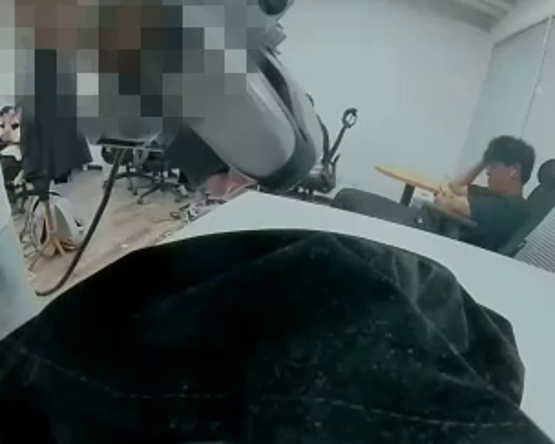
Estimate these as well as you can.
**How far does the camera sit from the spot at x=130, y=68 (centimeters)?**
That's 14.4 centimeters.

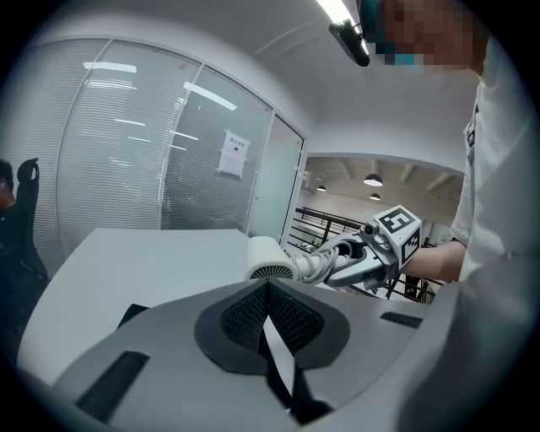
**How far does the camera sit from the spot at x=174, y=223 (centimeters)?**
That's 108.1 centimeters.

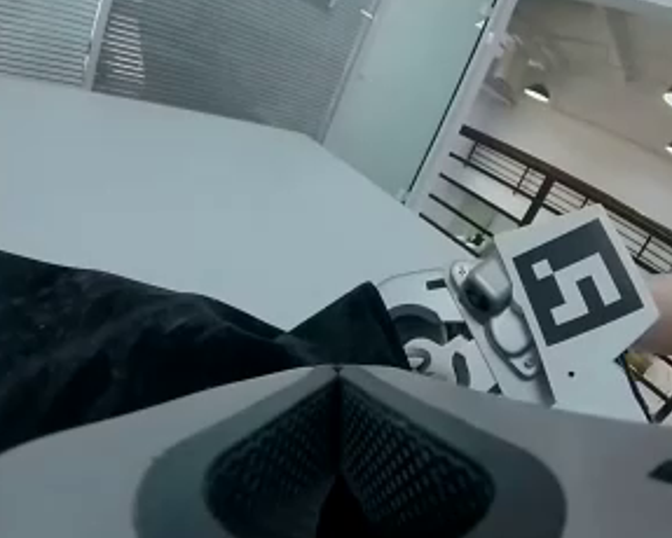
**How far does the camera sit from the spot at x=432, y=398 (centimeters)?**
That's 9.3 centimeters.

